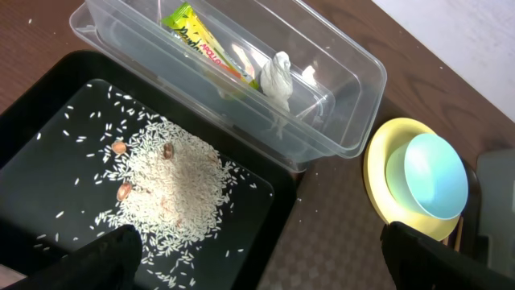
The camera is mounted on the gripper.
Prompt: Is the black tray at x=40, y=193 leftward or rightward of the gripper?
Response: I'd say left.

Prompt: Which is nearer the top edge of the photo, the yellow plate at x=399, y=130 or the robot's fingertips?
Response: The yellow plate at x=399, y=130 is nearer the top of the photo than the robot's fingertips.

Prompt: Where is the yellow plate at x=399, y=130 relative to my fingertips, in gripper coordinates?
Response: Using the gripper's own axes, the move from the fingertips to the yellow plate at x=399, y=130 is 22.7 centimetres to the right, 8.9 centimetres down and 32.5 centimetres forward.

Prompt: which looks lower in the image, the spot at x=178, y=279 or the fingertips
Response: The spot at x=178, y=279 is lower in the image.

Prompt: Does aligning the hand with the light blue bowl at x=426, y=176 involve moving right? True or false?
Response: true

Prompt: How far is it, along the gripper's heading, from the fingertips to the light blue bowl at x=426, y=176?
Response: Roughly 27.5 centimetres.

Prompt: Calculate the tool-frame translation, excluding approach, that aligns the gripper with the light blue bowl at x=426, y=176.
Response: Move the gripper 26.1 centimetres to the right and 14.7 centimetres down.

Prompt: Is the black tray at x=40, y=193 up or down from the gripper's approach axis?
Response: To aim directly at the black tray at x=40, y=193, the end effector must shift, in its own frame, down.

